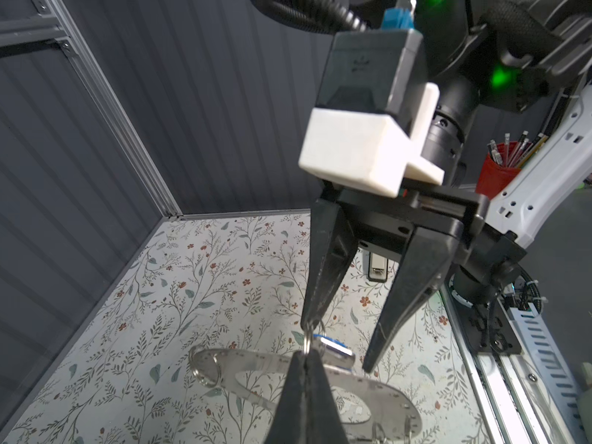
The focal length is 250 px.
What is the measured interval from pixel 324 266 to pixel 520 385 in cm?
38.4

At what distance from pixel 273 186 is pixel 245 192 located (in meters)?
0.091

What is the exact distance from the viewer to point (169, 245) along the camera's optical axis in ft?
2.213

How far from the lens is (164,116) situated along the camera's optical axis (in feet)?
2.086

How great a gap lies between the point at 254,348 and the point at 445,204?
1.310ft

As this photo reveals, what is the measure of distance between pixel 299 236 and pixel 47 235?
0.507 m

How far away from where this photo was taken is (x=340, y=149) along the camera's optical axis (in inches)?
3.24

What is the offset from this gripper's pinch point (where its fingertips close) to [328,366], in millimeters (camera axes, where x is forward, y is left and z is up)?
(11, -11, -6)

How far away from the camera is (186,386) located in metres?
0.409

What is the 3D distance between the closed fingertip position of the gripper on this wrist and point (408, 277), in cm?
7.0

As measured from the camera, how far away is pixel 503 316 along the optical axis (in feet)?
1.281

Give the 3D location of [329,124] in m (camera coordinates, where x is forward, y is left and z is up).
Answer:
(0.084, -0.011, 0.031)

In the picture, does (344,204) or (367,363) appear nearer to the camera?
(367,363)

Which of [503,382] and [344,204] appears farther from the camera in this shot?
[503,382]

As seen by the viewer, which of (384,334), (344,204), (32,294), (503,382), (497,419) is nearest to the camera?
(384,334)

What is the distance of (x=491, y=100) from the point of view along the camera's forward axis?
7.15 inches

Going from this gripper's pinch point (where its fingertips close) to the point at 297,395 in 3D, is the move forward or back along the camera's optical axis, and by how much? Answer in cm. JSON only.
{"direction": "back", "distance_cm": 2.3}

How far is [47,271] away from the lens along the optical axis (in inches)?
19.76

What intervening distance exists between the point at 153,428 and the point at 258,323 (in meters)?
0.201

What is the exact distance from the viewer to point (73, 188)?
0.553m

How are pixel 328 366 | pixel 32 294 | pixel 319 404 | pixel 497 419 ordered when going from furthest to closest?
pixel 32 294 > pixel 497 419 > pixel 328 366 > pixel 319 404

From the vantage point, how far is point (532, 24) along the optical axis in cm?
14.2

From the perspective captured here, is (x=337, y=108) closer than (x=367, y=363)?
Yes

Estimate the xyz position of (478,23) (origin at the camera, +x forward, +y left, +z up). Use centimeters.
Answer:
(14.8, -11.1, 11.3)

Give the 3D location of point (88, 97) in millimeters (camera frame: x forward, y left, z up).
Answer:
(589, 476, 267)

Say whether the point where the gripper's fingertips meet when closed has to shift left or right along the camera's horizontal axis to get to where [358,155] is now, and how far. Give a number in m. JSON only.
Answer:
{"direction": "right", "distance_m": 0.018}

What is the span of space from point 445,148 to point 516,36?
7.4 centimetres
